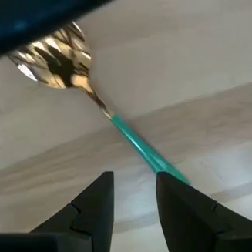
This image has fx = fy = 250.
Moving straight along its axis, the tool tip reaches the level of the gold bowl at (x=57, y=59) after 4.0 centimeters.
The approach depth from the fingertips to the teal handle at (x=139, y=146) is about 6.4 centimeters.
Aiming the tool tip at the gold bowl at (x=57, y=59) without moving forward requires 4.0 centimeters left and 5.1 centimeters up.
Measured sideways from the fingers, the position of the teal handle at (x=139, y=146) is 0.7 centimeters right.
